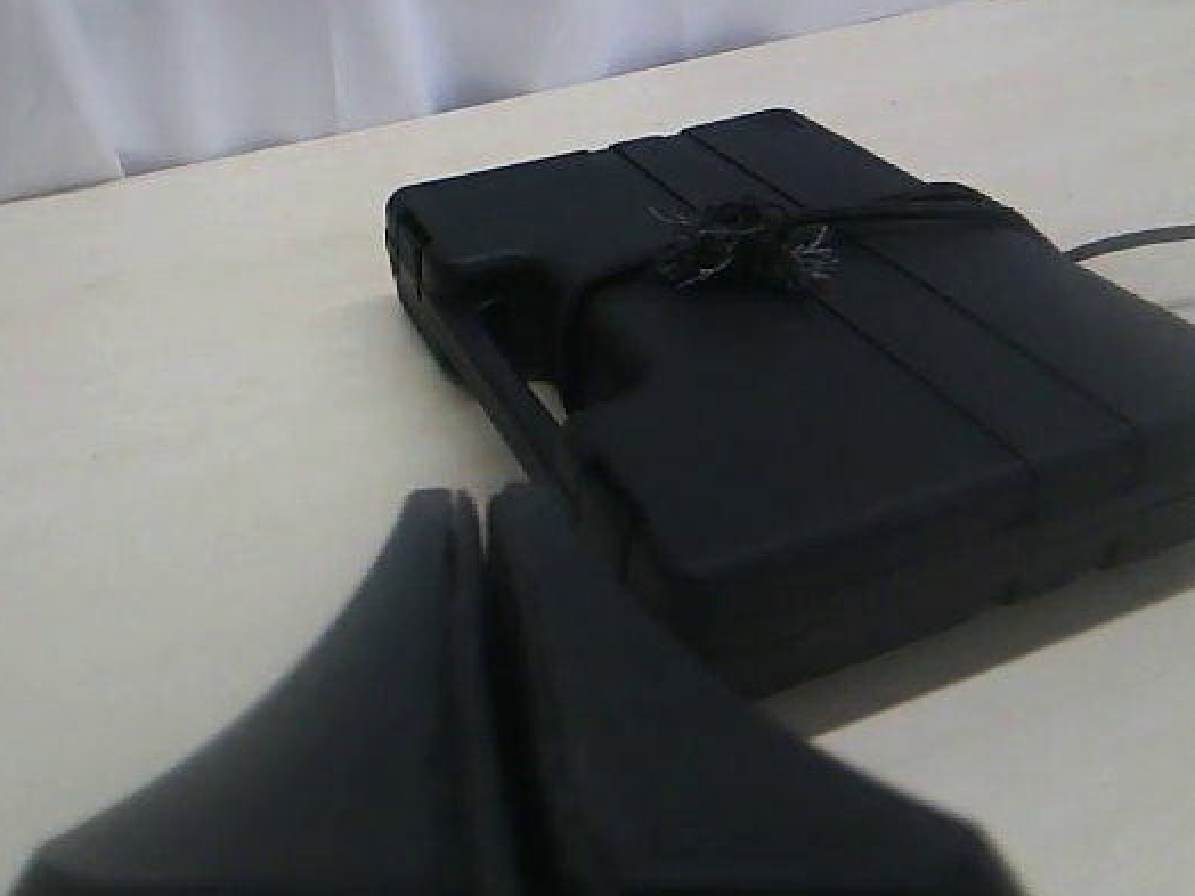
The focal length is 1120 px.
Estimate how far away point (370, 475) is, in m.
0.419
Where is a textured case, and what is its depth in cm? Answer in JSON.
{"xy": [885, 452], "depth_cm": 32.2}
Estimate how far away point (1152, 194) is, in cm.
57.0
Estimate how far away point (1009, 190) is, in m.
0.583
